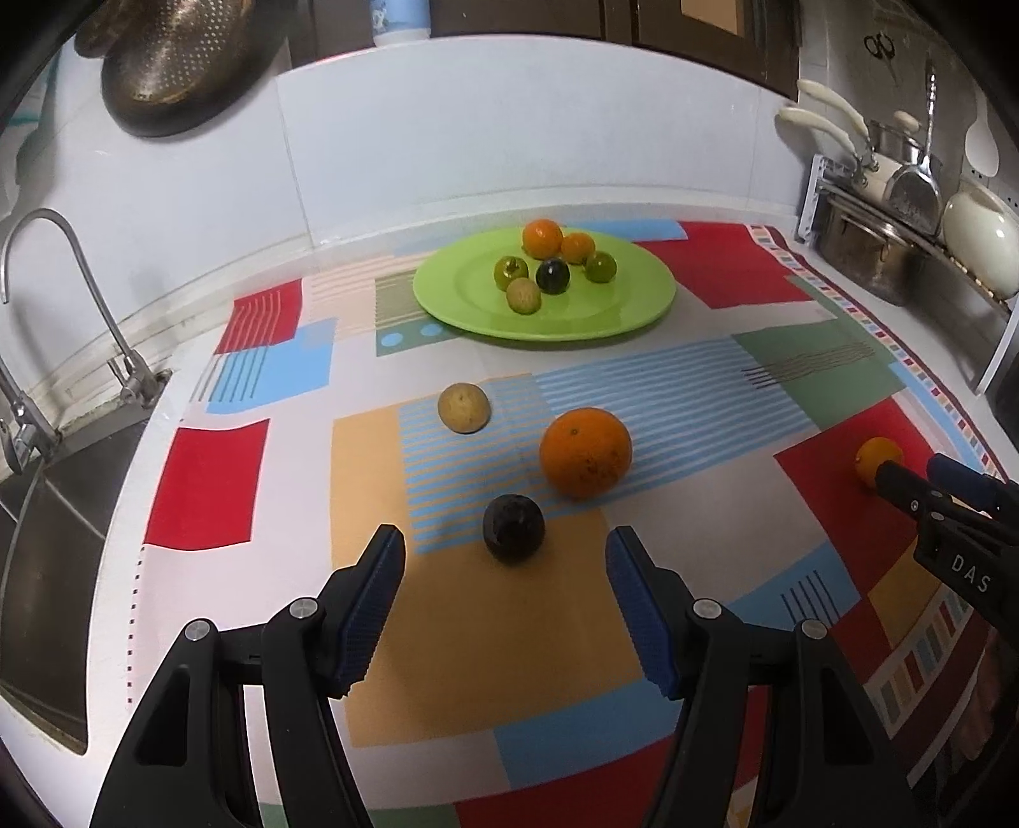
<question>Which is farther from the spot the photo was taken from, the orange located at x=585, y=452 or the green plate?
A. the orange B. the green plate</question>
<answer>B</answer>
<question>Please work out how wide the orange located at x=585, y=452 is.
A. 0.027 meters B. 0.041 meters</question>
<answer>B</answer>
